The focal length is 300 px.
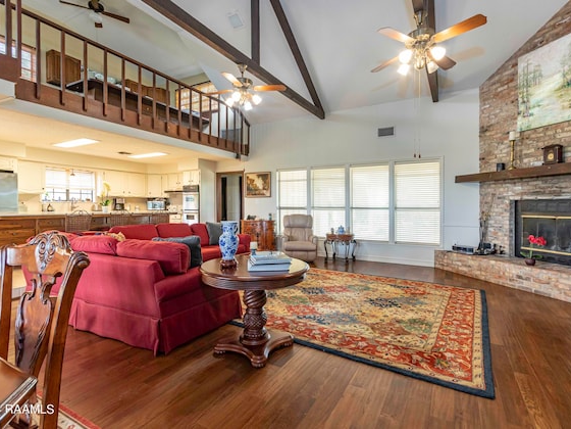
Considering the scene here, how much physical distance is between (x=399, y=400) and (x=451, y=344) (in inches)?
39.0

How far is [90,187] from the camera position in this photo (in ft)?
26.1

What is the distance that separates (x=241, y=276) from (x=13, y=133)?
5.59 m

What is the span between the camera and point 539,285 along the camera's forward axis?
3968 millimetres

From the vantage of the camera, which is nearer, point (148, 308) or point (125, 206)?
point (148, 308)

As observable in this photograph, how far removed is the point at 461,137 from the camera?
219 inches

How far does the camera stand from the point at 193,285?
8.73ft

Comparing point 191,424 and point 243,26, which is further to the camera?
point 243,26

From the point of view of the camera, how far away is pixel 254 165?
26.5ft

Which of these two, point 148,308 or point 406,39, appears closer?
point 148,308

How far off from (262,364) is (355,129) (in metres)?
5.59

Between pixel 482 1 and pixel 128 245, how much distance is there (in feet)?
17.8

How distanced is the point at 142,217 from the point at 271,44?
4578mm

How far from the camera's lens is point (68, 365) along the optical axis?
2267mm

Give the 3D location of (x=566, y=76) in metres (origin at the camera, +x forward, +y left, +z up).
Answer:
(4.15, -3.94, 1.94)

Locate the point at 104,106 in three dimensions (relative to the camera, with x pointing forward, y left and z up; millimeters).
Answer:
(4722, 2803, 1669)

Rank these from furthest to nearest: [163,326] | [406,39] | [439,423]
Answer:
[406,39] → [163,326] → [439,423]

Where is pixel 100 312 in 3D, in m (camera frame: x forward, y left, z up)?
(2.73, 1.66, -0.87)

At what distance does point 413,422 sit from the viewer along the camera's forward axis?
1.65 meters

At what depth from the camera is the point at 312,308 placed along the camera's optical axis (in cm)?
340

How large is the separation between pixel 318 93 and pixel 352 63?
1071 millimetres

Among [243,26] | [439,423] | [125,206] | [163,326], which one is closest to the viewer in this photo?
[439,423]

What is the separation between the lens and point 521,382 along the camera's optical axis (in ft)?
6.52
